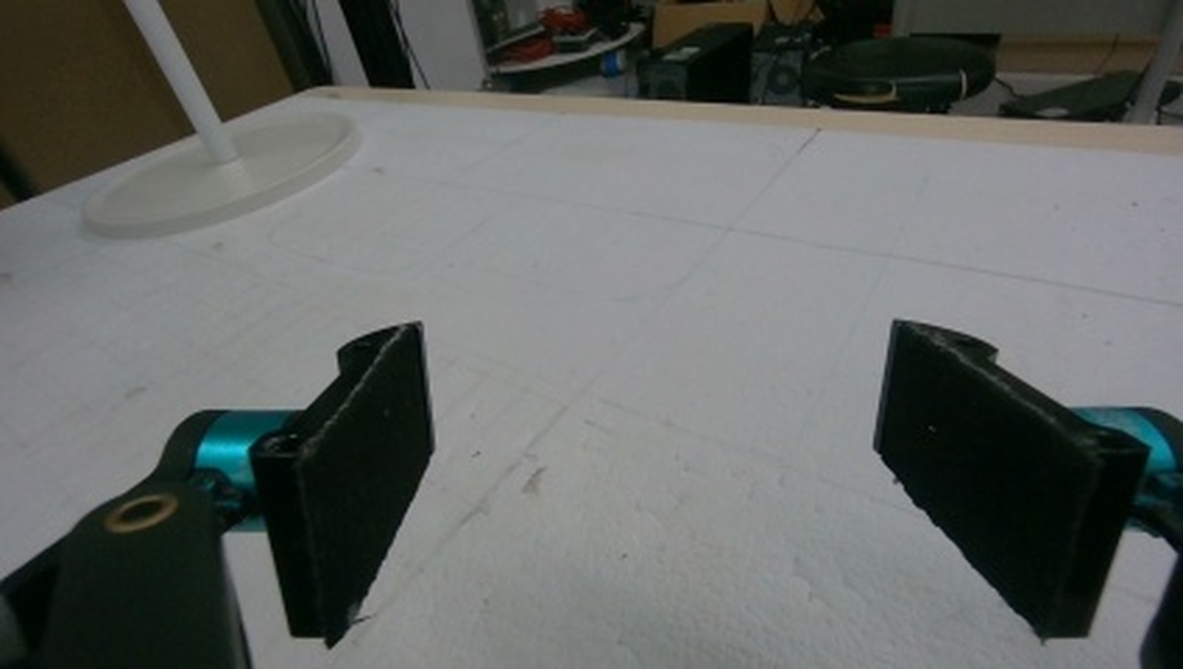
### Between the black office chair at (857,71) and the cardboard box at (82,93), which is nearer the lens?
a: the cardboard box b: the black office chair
b

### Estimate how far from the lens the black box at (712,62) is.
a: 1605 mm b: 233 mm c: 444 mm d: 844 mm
a

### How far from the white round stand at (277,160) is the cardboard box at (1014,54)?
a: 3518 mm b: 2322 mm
b

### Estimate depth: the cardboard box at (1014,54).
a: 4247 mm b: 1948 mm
b

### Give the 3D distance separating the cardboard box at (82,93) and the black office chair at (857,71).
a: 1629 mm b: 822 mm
a

